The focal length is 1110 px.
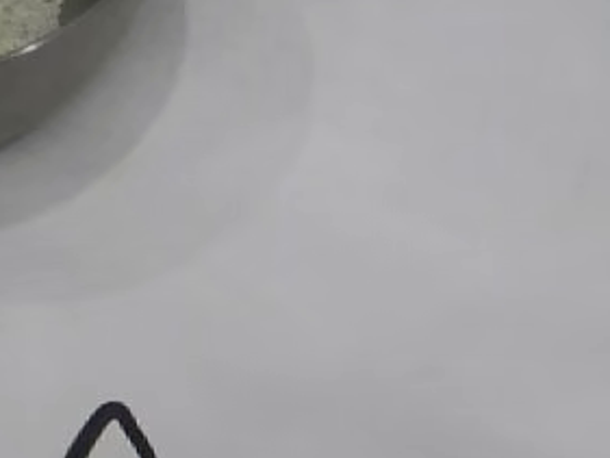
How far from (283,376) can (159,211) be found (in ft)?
0.205

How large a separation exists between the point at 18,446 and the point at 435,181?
0.481 ft

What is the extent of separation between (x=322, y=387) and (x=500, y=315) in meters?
0.056

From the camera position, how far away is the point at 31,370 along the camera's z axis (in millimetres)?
291

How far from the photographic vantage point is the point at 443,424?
299mm

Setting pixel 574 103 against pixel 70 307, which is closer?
pixel 70 307

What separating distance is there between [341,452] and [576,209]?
0.109 m

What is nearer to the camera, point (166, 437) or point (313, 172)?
point (166, 437)

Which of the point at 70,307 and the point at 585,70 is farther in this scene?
the point at 585,70

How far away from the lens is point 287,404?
295 mm

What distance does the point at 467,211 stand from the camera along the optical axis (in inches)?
13.27

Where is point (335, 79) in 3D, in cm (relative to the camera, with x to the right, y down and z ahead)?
(0.9, -4.7, 35.9)

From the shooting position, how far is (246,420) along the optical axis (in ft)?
0.955

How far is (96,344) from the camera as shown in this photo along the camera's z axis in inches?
11.71

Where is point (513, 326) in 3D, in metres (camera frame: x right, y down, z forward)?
(0.058, 0.027, 0.318)

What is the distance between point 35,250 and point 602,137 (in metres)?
0.178

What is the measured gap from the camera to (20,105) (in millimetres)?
293

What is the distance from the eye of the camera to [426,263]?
12.80 inches

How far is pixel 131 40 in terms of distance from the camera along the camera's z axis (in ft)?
1.172

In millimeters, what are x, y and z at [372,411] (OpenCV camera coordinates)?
(18, 49, 298)

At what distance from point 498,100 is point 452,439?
11.8 centimetres
